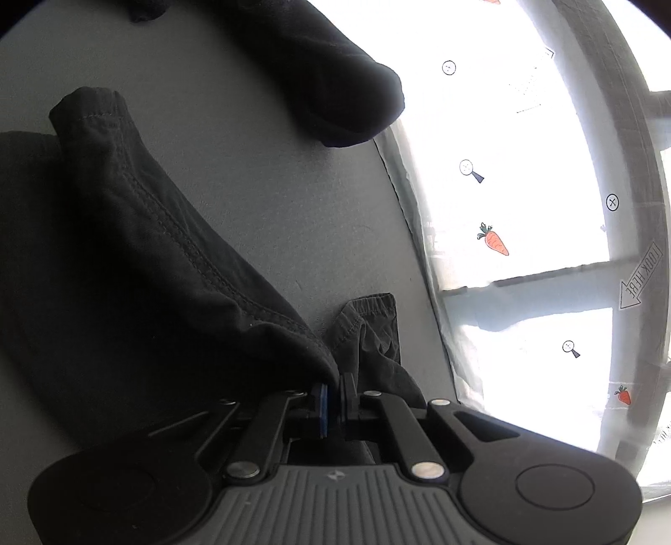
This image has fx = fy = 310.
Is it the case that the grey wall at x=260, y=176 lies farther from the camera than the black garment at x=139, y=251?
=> Yes
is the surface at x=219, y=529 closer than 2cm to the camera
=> No
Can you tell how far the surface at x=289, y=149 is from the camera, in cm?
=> Approximately 29cm.
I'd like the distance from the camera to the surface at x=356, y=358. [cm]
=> Approximately 28cm.
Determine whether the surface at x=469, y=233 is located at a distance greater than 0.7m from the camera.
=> No
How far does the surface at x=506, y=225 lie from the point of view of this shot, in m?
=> I'd say 0.48m.
